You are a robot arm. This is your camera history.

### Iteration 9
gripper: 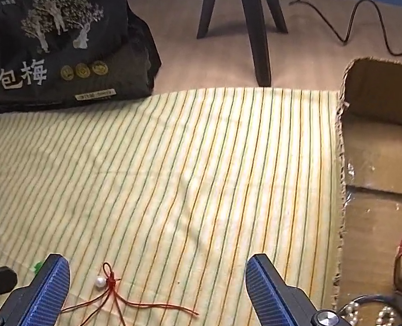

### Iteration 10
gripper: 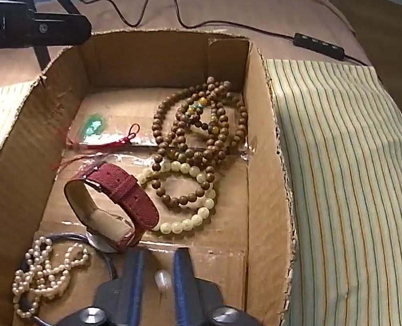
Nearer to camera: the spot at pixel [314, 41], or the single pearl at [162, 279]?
The single pearl at [162, 279]

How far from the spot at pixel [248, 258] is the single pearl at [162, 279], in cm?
5.7 cm

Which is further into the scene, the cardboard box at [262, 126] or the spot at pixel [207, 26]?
The spot at pixel [207, 26]

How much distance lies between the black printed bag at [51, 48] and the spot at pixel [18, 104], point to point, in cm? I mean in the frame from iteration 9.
9.8 cm

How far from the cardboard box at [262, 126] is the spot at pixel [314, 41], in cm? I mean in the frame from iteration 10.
21.6 cm

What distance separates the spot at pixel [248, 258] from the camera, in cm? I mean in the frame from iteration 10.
18.8 cm

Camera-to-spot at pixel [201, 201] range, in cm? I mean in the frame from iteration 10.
21.4 cm

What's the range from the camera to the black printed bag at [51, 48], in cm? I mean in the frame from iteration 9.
26.8 cm

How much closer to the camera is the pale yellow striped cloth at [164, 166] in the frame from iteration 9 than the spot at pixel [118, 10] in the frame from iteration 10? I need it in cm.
16.0 cm

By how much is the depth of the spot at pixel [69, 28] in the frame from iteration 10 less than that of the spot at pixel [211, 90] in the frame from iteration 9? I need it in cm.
15.1 cm

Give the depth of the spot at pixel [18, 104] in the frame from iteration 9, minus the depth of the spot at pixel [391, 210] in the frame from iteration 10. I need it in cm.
10.4 cm

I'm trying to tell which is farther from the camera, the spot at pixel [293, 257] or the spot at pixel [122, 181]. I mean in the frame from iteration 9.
The spot at pixel [122, 181]

